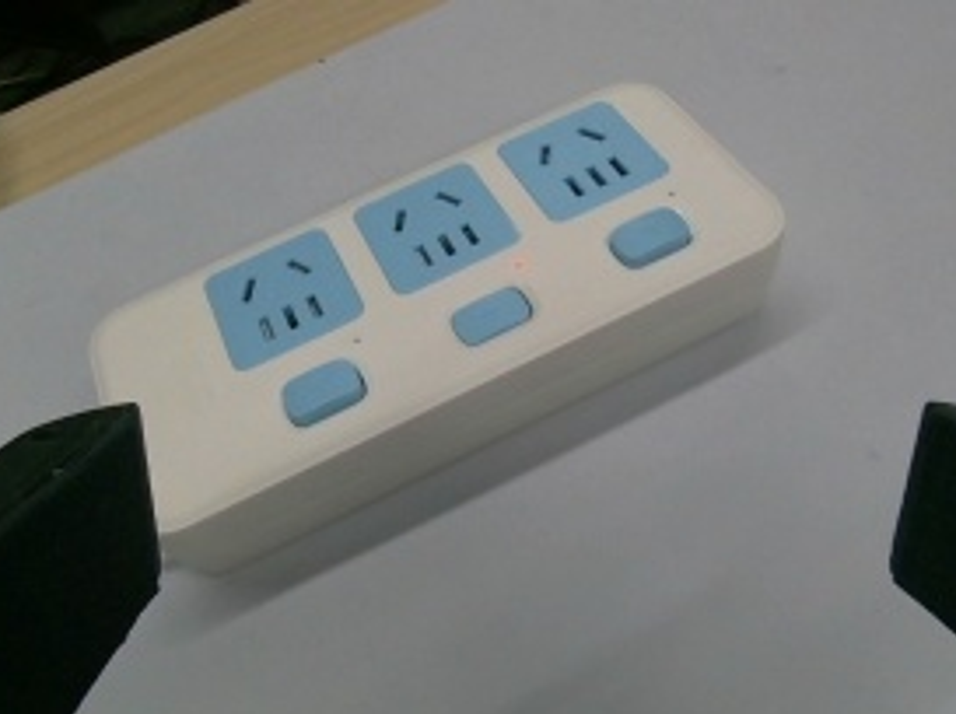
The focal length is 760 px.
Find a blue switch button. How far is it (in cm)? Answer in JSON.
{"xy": [653, 236], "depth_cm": 17.5}
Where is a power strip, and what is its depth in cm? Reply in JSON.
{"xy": [362, 344], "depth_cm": 17.6}
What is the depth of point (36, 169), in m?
0.316
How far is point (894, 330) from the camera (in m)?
0.189
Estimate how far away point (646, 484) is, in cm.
17.9
